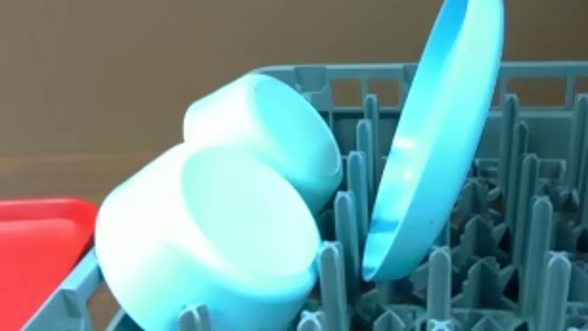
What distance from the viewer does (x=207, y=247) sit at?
0.274m

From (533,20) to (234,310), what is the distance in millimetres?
429

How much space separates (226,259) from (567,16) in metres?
0.441

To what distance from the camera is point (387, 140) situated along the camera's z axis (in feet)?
1.778

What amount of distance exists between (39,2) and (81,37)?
0.164 feet

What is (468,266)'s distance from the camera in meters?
0.382

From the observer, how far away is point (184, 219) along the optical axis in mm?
276

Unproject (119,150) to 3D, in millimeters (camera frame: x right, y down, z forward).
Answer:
(-184, -17, 662)

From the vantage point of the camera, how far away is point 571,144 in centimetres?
48.7

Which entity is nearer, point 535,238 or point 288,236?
point 288,236

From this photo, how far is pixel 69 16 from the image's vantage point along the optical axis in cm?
60.8

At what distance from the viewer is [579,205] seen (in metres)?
0.456

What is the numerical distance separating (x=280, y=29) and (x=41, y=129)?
27.9 cm

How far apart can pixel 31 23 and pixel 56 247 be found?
0.818 ft

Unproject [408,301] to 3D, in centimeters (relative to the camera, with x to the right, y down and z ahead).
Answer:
(7.1, 8.4, 38.5)

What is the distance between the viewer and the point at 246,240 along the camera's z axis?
0.959 ft

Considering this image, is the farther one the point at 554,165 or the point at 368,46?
the point at 368,46

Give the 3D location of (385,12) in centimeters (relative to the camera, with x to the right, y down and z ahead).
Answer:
(8.6, -14.4, 57.7)

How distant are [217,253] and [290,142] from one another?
0.138 meters

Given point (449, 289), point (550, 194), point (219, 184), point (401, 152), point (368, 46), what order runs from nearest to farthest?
point (219, 184) → point (449, 289) → point (401, 152) → point (550, 194) → point (368, 46)

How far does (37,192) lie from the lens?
0.589 meters

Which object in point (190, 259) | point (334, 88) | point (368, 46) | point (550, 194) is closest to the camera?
point (190, 259)

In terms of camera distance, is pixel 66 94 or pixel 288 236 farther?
pixel 66 94
